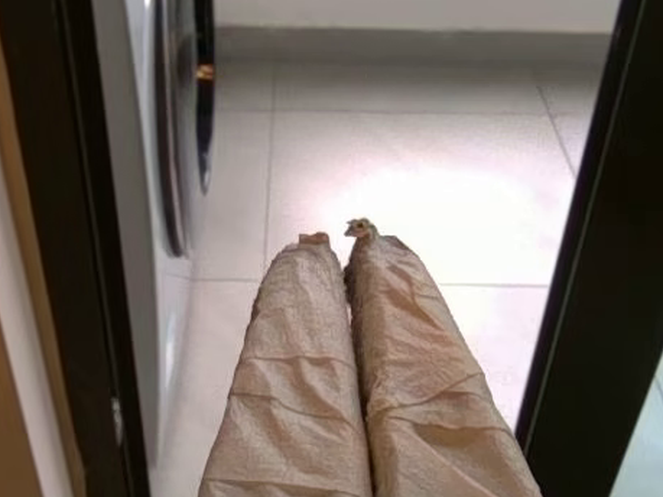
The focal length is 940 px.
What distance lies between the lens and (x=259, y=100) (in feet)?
7.183

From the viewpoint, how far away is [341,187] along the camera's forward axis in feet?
6.415

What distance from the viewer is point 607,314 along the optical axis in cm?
64.9

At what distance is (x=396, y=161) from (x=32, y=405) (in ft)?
4.719

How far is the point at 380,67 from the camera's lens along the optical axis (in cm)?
231.5

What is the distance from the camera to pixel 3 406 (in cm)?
62.1

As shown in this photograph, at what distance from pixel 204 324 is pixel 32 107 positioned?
39.89 inches

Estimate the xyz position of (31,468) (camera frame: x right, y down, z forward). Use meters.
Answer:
(-0.219, 0.160, 0.659)

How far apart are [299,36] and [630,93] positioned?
1942mm

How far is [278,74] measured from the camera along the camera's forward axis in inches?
89.85

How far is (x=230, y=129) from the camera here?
6.890 feet

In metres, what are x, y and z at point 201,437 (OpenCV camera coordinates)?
(-0.188, 0.271, 1.321)

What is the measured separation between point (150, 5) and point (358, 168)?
1027 mm

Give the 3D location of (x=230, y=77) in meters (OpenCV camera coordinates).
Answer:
(-0.246, -0.404, 2.265)

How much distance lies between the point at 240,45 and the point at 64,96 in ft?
6.266

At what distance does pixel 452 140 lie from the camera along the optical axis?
2.078m

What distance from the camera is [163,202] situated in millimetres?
1129
